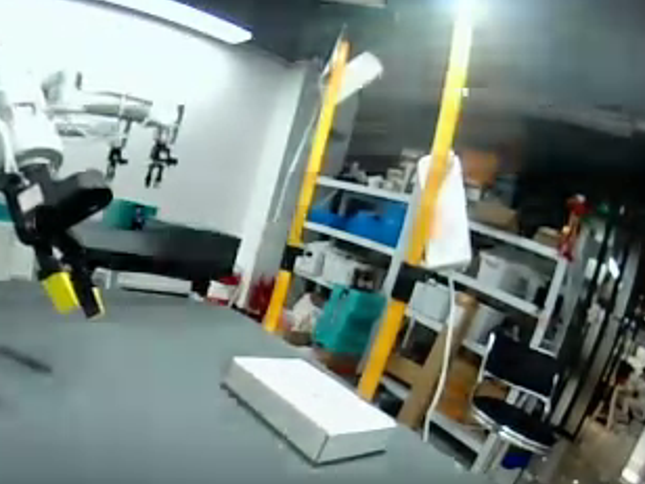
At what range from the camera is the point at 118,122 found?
214.6 cm

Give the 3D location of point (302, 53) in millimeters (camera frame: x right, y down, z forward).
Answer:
(-86, -1783, 3865)

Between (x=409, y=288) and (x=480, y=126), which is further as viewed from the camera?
(x=480, y=126)

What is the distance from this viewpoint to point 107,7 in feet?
9.189

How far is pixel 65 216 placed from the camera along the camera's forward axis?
1.402 ft

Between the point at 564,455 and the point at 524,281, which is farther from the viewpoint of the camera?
the point at 564,455

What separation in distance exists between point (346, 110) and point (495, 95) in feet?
4.760

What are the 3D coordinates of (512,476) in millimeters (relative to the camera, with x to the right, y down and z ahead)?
(1270, 1316, 2287)

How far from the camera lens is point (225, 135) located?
12.067 ft

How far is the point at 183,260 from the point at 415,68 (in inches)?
108.70

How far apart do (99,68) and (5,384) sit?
3.146 metres

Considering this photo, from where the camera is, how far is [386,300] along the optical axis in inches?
124.72

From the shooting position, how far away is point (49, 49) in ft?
8.411

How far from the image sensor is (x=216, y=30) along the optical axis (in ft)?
10.694

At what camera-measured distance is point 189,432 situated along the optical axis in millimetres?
426

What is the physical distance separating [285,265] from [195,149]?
249.7 cm

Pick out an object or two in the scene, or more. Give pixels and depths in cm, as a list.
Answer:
- box (310, 407): 50.4 cm

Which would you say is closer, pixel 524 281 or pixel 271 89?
pixel 524 281
